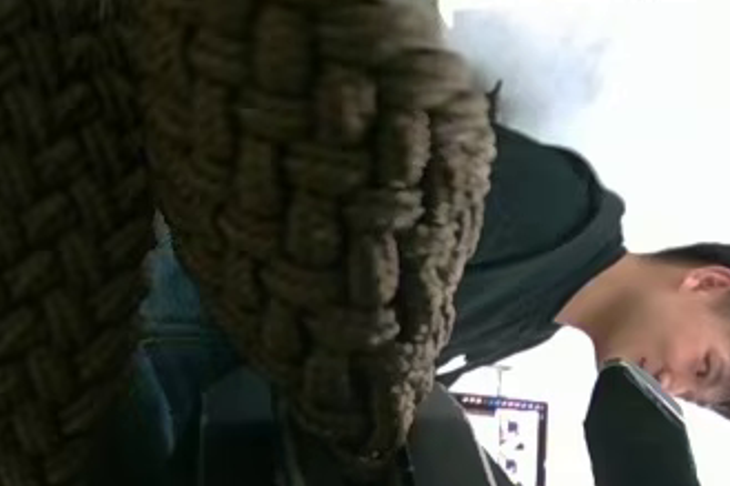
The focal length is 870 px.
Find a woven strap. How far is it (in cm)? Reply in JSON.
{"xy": [322, 136], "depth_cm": 6.0}
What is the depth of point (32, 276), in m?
0.071
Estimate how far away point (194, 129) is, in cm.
6.5
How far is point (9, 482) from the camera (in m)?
0.076
